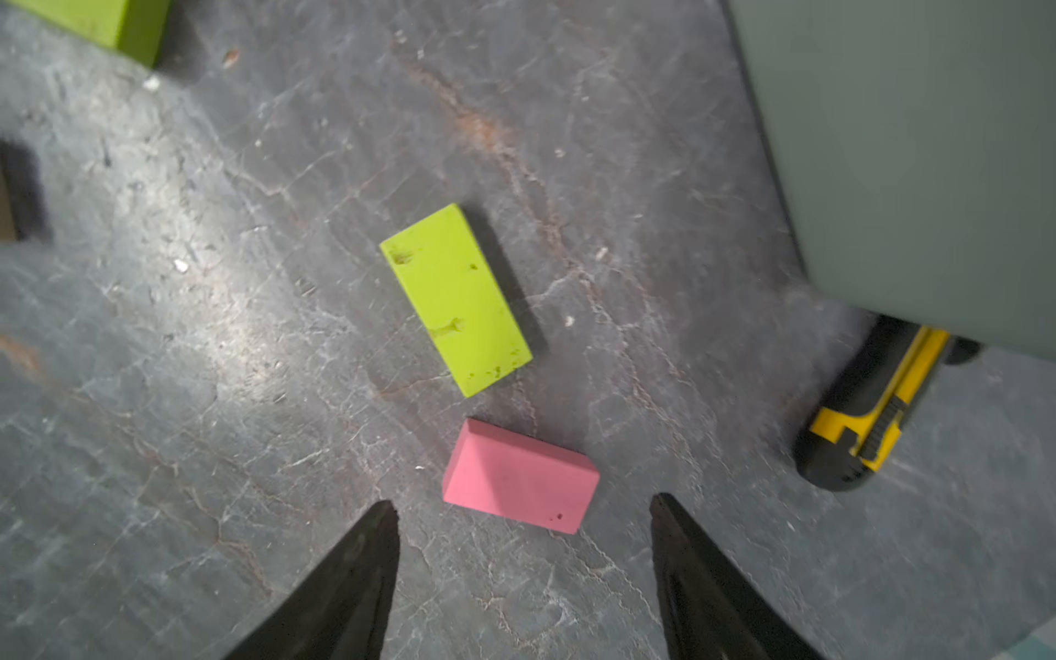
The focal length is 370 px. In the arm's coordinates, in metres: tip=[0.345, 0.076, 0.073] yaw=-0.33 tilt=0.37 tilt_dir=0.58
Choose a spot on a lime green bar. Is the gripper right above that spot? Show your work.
Lime green bar: at (434, 255)
Where the gripper would land: (491, 436)
Error right in the picture ≈ -0.019 m
Error up in the picture ≈ 0.064 m
Picture right, in the arm's axes = (cos(yaw), sin(yaw)) = (cos(-0.33), sin(-0.33)) = (0.946, -0.324)
Picture up, in the arm's axes = (-sin(yaw), cos(yaw)) = (0.324, 0.946)
Move = error right × picture right + error up × picture up = -0.019 × (0.946, -0.324) + 0.064 × (0.324, 0.946) = (0.003, 0.067) m
Goal = tip + move = (0.345, 0.076) + (0.003, 0.067) = (0.348, 0.143) m
Length of the move = √(0.003² + 0.067²) = 0.067 m
Lined up (within 0.02 m)? 0.067 ≥ 0.02, so no
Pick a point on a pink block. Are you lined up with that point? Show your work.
Pink block: at (515, 477)
Where the gripper would land: (491, 436)
Error right in the picture ≈ 0.009 m
Error up in the picture ≈ -0.018 m
Picture right, in the arm's axes = (cos(yaw), sin(yaw)) = (cos(-0.33), sin(-0.33)) = (0.946, -0.324)
Picture up, in the arm's axes = (-sin(yaw), cos(yaw)) = (0.324, 0.946)
Move = error right × picture right + error up × picture up = 0.009 × (0.946, -0.324) + (-0.018) × (0.324, 0.946) = (0.003, -0.020) m
Goal = tip + move = (0.345, 0.076) + (0.003, -0.020) = (0.348, 0.056) m
Length of the move = √(0.003² + (-0.020)²) = 0.02022 m
Lined up (within 0.02 m)? 0.02022 ≥ 0.02, so no
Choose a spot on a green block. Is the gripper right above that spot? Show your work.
Green block: at (122, 26)
Where the gripper would land: (491, 436)
Error right in the picture ≈ -0.102 m
Error up in the picture ≈ 0.122 m
Picture right, in the arm's axes = (cos(yaw), sin(yaw)) = (cos(-0.33), sin(-0.33)) = (0.946, -0.324)
Picture up, in the arm's axes = (-sin(yaw), cos(yaw)) = (0.324, 0.946)
Move = error right × picture right + error up × picture up = -0.102 × (0.946, -0.324) + 0.122 × (0.324, 0.946) = (-0.057, 0.148) m
Goal = tip + move = (0.345, 0.076) + (-0.057, 0.148) = (0.288, 0.224) m
Length of the move = √((-0.057)² + 0.148²) = 0.159 m
Lined up (within 0.02 m)? 0.159 ≥ 0.02, so no
